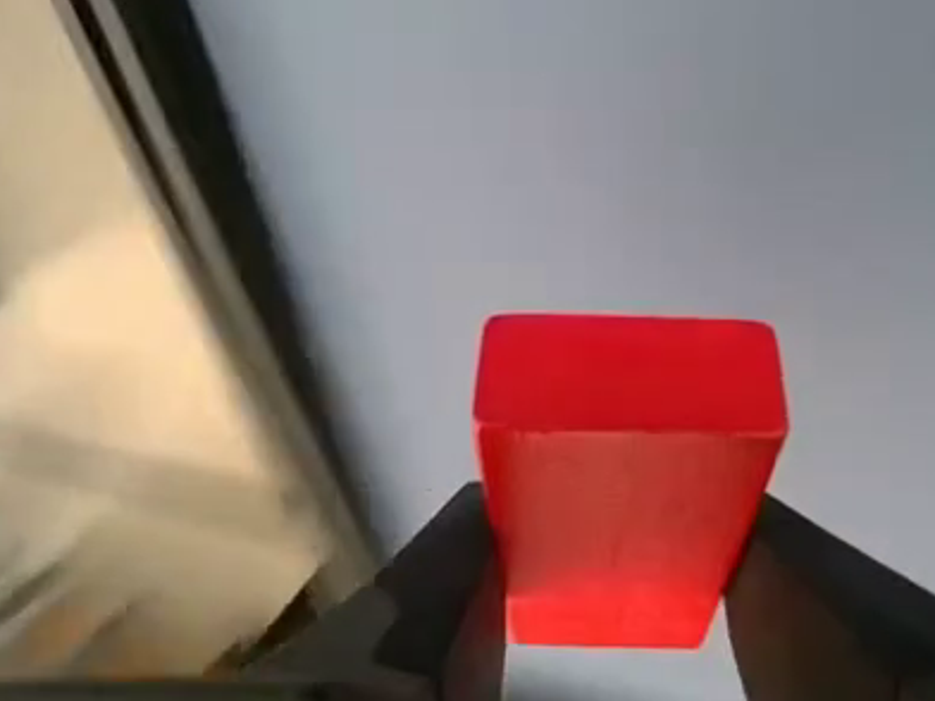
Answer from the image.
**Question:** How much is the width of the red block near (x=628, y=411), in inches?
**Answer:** Around 1.2 in, I'd say.

